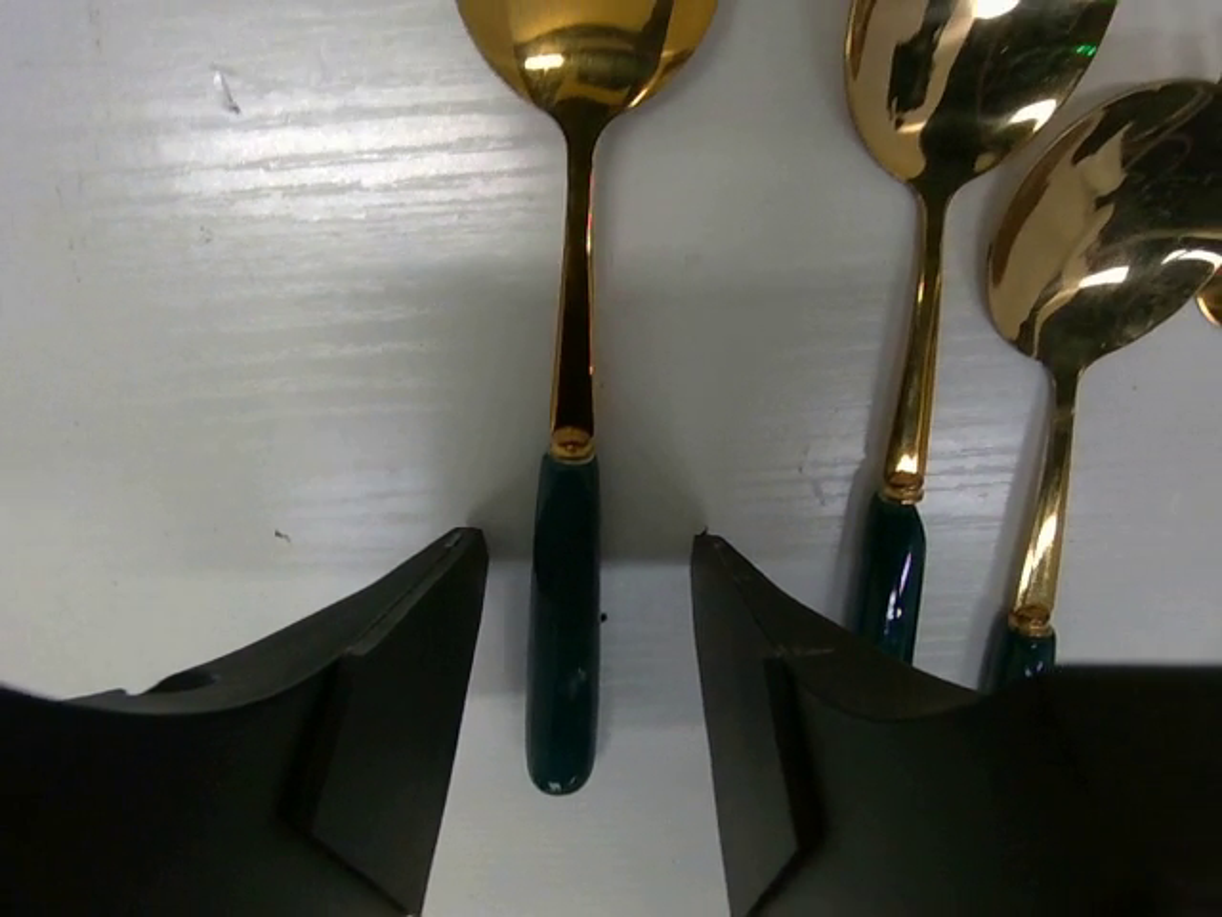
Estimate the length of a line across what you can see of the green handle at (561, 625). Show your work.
Actual size ≈ 1.3 cm
Edge pixels: (532, 624), (598, 627)
Apparent size = sqrt((598 - 532)^2 + (627 - 624)^2) = 66 px
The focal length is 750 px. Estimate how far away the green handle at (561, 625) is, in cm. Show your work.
Depth = focal length * actual size / apparent size = 750 * 1.3 / 66 = 14.8 cm
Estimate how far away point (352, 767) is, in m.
0.078
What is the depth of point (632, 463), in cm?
14.4
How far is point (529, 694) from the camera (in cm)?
15.6
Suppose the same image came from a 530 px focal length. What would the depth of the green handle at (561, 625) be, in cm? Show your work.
Depth = focal length * actual size / apparent size = 530 * 1.3 / 66 = 10.4 cm
